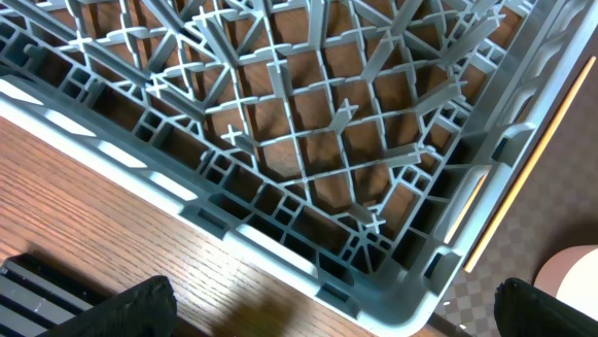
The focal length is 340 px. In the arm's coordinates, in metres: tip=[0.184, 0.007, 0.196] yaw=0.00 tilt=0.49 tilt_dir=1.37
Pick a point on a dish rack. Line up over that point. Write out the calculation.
Dish rack: pixel (278, 157)
Going straight down, the gripper lands at: (307, 222)
Offset right in the image ≈ -0.026 m
Offset up in the image ≈ 0.057 m
Image right, in the arm's axes = (cos(yaw), sin(yaw)) = (cos(0.00), sin(0.00)) = (1.000, 0.000)
Image up, in the arm's axes = (-sin(yaw), cos(yaw)) = (0.000, 1.000)
Move = offset right × image right + offset up × image up = -0.026 × (1.000, 0.000) + 0.057 × (0.000, 1.000) = (-0.026, 0.057) m
Target = tip + move = (0.184, 0.007) + (-0.026, 0.057) = (0.158, 0.064) m
Length of the move = √((-0.026)² + 0.057²) = 0.063 m
Already lined up (within 0.02 m)? 0.063 ≥ 0.02, so no
